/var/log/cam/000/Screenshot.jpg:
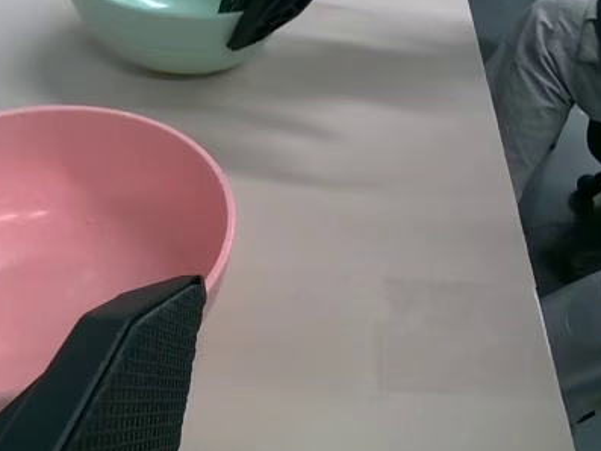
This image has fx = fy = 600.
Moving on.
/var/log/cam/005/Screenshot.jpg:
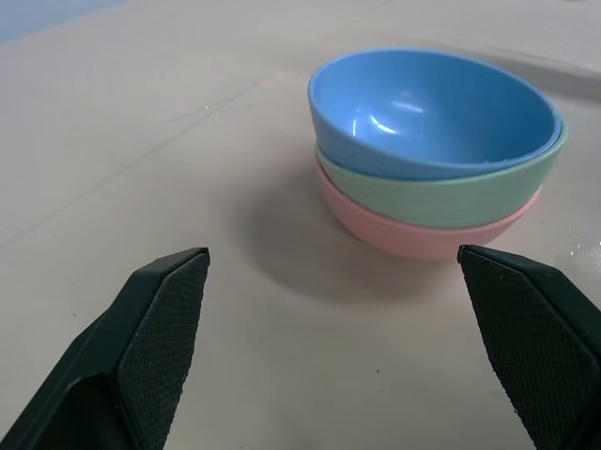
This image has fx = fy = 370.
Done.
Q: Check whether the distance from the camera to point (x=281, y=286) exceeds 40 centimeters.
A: No
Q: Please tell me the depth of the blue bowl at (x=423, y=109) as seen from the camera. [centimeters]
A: Looks like 26.1 centimeters.
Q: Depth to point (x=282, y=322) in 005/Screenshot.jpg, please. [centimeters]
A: Roughly 21.0 centimeters.
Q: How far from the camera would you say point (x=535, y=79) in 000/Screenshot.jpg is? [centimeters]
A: Somewhere near 91.9 centimeters.
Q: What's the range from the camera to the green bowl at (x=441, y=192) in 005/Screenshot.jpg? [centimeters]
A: The camera is 16.7 centimeters from the green bowl at (x=441, y=192) in 005/Screenshot.jpg.
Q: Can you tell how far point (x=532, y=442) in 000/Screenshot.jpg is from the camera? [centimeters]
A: Roughly 21.5 centimeters.
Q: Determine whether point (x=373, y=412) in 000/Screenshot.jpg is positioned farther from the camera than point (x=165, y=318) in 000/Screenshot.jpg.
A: Yes
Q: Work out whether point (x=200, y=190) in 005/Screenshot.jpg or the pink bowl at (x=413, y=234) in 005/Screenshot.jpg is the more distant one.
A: It's point (x=200, y=190) in 005/Screenshot.jpg.
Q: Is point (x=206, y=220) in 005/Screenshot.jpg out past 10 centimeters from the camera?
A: Yes
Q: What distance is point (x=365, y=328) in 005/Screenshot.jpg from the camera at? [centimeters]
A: 20.5 centimeters, roughly.
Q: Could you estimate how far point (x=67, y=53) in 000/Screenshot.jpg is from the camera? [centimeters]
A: Looks like 37.7 centimeters.
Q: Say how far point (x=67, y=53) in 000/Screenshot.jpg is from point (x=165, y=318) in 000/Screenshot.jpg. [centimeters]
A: About 33.8 centimeters apart.
